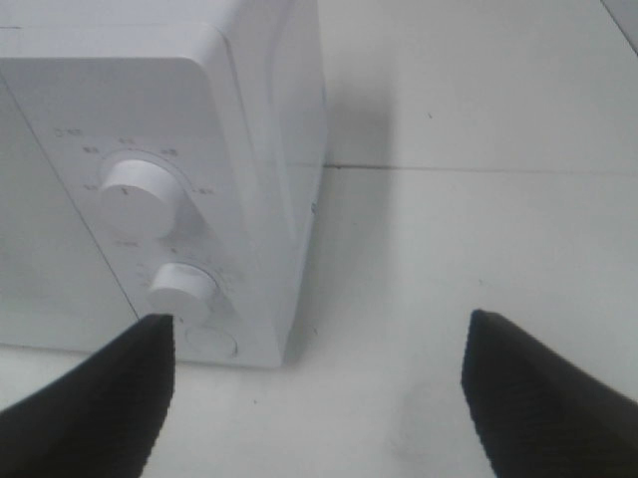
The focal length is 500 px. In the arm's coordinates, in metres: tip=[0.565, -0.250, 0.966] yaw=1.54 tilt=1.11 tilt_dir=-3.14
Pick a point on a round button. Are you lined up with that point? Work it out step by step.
Round button: pixel (143, 196)
Spot straight below the gripper: below the picture
Offset right in the picture ≈ -0.083 m
Offset up in the picture ≈ 0.108 m
Picture right, in the arm's axes = (cos(yaw), sin(yaw)) = (cos(1.54), sin(1.54)) = (0.031, 1.000)
Picture up, in the arm's axes = (-sin(yaw), cos(yaw)) = (-1.000, 0.031)
Move = offset right · picture right + offset up · picture up = -0.083 · (0.031, 1.000) + 0.108 · (-1.000, 0.031) = (-0.111, -0.080) m
Goal = tip + move = (0.565, -0.250) + (-0.111, -0.080) = (0.454, -0.330) m
Distance to move = √((-0.111)² + (-0.080)²) = 0.137 m
Lined up (within 0.02 m)? 0.137 ≥ 0.02, so no
